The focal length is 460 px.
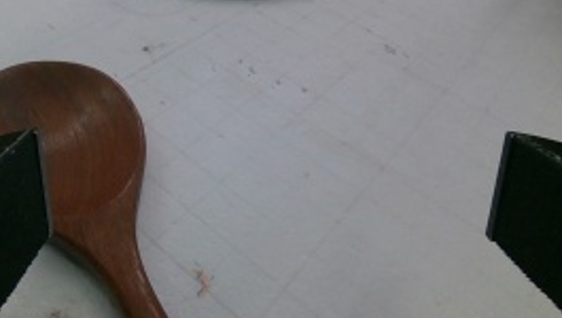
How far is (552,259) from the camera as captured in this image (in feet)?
0.289

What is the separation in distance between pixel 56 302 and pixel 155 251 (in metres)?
0.038

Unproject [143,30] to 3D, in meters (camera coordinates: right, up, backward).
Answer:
(-0.080, 0.075, -0.256)

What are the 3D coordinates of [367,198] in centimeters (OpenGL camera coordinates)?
(3.7, -1.7, -20.7)

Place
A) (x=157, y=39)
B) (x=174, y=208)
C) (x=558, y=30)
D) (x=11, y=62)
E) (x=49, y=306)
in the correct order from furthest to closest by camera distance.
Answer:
1. (x=558, y=30)
2. (x=157, y=39)
3. (x=11, y=62)
4. (x=174, y=208)
5. (x=49, y=306)

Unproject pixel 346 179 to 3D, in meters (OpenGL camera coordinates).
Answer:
(0.028, -0.009, -0.212)

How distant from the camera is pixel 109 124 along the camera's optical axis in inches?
7.42

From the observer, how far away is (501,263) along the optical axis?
0.199 meters

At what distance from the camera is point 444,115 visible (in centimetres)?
25.5

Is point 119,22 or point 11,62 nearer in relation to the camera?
point 11,62

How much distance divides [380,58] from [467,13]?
0.103m

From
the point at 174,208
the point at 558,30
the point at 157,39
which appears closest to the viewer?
the point at 174,208

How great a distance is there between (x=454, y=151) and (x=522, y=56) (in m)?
0.118

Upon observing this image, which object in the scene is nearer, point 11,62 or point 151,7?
point 11,62

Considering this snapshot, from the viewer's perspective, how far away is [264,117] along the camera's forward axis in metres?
0.228

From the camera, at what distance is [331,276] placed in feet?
0.587

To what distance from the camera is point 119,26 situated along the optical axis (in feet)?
0.832

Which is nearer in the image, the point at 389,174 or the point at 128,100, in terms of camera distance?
the point at 128,100

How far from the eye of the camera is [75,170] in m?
0.169

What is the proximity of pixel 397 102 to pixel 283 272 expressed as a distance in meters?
0.124

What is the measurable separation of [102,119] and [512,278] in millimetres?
177

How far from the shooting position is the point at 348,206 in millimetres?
202

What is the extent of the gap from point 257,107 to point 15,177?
161 millimetres
